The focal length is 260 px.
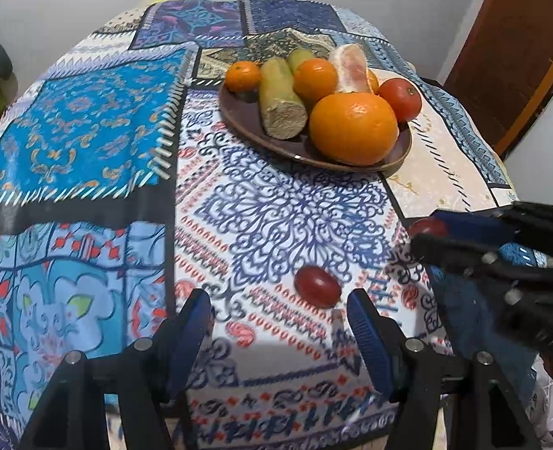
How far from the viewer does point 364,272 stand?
0.160m

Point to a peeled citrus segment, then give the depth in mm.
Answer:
(348, 68), 203 mm

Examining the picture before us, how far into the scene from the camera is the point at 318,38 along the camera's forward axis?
0.373 meters

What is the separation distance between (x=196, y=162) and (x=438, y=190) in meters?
0.221

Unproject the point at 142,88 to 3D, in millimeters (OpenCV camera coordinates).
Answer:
(-158, -161, 244)

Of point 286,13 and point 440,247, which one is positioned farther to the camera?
point 286,13

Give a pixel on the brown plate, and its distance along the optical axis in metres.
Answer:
(246, 123), 0.200 metres

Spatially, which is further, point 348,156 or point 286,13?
point 286,13

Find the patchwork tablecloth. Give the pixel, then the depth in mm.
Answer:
(82, 140), 180 mm

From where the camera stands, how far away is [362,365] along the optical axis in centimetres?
12.2

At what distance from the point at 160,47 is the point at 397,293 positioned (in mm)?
438

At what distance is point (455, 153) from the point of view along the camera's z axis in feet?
0.846

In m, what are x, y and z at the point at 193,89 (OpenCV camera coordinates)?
(-0.091, -0.148, 0.246)

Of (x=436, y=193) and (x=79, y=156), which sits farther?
(x=436, y=193)

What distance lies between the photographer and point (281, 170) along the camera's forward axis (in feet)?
0.642

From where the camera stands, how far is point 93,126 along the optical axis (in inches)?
7.54

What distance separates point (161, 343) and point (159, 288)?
7.2 centimetres

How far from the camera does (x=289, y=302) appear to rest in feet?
0.472

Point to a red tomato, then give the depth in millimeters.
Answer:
(400,95), 208 millimeters

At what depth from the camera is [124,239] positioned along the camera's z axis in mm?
150

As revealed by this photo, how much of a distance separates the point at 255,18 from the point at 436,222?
20.55 inches
